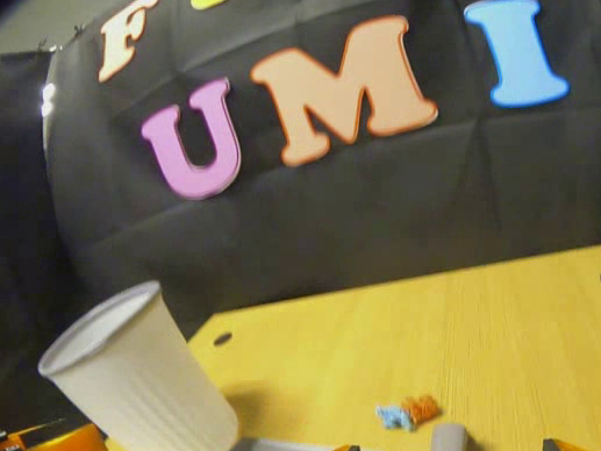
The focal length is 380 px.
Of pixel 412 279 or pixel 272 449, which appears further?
pixel 412 279

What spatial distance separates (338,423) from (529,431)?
8.91 inches

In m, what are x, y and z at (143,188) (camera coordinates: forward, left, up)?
(0.924, 0.409, 0.128)

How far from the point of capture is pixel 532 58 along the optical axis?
51.5 cm

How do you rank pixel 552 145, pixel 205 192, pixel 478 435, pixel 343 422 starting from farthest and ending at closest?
pixel 205 192, pixel 552 145, pixel 343 422, pixel 478 435

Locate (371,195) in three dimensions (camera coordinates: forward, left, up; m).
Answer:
(0.715, -0.130, 0.065)

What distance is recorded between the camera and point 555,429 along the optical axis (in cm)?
24.8

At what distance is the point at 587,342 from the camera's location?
1.118 ft

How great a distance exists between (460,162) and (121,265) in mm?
920

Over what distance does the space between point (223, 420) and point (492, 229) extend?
577 mm

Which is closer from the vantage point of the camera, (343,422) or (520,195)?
(343,422)

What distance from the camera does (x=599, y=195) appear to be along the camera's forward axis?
0.542m

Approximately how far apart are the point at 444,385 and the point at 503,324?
0.475 feet

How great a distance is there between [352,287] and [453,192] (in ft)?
1.022

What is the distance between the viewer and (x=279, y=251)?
0.839 meters

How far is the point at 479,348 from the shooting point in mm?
427

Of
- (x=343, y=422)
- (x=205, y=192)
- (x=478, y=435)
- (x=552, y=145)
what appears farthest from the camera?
(x=205, y=192)

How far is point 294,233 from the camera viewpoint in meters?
0.806

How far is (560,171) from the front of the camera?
0.560m

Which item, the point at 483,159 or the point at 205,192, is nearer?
the point at 483,159

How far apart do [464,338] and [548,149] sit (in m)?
0.405

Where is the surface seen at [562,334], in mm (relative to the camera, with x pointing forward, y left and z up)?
(379, -325, -144)

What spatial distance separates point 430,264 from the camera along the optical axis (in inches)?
28.21
